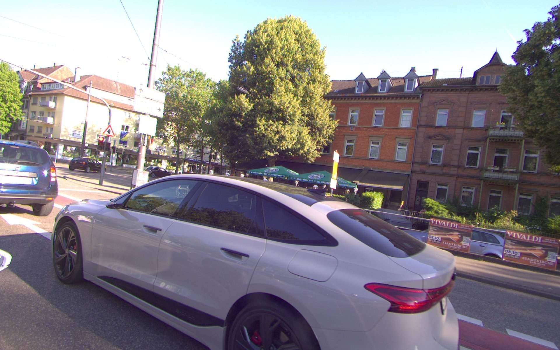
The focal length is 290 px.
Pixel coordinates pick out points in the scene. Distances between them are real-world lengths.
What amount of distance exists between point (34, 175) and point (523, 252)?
12.5 m

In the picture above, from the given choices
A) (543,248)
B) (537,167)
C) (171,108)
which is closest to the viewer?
(543,248)

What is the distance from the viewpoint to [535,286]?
21.1ft

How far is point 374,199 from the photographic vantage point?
2429cm

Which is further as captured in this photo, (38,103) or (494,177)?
(38,103)

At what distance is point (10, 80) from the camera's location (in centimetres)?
5635

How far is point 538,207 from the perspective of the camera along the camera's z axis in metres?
24.4

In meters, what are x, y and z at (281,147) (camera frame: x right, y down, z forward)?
(0.00, -3.08, 25.93)

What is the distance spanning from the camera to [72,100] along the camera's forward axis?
51940 millimetres

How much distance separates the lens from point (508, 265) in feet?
27.3

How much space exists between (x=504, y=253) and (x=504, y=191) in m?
21.8

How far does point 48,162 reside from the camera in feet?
20.8

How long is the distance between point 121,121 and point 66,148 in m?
10.9

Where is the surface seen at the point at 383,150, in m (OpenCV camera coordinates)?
(11.01, -3.40, 31.04)

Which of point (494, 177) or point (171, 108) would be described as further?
point (171, 108)

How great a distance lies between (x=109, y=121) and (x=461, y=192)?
59671 mm

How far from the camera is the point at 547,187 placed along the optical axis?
24.2m

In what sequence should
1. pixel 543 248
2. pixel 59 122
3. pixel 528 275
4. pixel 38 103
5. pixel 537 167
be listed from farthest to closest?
pixel 38 103, pixel 59 122, pixel 537 167, pixel 543 248, pixel 528 275

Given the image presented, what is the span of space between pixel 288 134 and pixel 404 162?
42.9ft

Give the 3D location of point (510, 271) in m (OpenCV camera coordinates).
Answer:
(5.99, 2.24, 7.53)

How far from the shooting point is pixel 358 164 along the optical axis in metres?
32.3

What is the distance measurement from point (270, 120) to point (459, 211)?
19233 millimetres

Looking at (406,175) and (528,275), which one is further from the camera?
(406,175)
